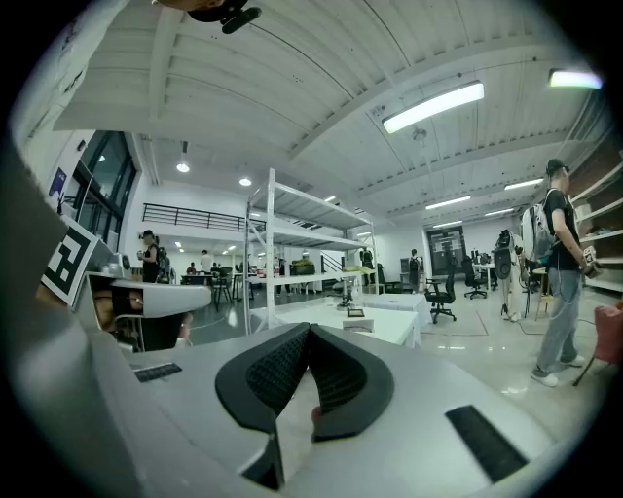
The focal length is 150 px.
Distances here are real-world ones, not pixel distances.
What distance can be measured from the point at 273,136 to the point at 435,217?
5.314 meters

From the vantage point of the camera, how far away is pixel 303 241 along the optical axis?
179.8 cm

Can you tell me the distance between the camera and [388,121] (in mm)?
1115

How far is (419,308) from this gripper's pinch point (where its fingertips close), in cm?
175.0

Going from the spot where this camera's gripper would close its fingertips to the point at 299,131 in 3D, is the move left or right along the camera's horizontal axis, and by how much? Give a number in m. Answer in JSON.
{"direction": "left", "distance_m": 0.157}

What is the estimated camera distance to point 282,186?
1254 millimetres

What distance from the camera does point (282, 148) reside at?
1.940 metres

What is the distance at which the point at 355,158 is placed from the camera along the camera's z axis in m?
2.188

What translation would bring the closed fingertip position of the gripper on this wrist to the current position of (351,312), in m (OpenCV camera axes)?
(0.286, 0.394, 0.844)

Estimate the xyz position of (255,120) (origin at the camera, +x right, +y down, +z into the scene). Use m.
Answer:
(-0.690, -1.580, 1.402)

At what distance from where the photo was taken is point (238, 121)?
53.66 inches

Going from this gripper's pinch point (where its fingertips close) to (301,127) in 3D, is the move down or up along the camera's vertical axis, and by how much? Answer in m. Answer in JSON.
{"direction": "up", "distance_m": 1.621}

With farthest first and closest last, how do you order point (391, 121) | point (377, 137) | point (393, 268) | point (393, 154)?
point (393, 268) > point (393, 154) > point (377, 137) > point (391, 121)

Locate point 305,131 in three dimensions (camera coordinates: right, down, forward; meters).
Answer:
(-0.086, -1.564, 1.666)

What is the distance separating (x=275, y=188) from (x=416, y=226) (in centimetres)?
521.8

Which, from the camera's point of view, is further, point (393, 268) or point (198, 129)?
point (393, 268)

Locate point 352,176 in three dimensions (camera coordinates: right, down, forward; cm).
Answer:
(83.1, -144.8, 272.8)

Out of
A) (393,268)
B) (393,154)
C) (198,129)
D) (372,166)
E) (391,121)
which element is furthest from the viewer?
(393,268)

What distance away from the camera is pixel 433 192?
3087 millimetres

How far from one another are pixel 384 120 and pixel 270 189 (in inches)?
54.49

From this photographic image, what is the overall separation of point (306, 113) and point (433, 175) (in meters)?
2.880

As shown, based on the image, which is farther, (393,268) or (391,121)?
(393,268)

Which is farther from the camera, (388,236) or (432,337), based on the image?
(388,236)

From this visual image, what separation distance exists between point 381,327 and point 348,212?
61.95 inches

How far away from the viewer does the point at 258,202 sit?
1537mm

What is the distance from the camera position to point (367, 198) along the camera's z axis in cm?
371.2

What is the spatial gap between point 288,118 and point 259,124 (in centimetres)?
38.5
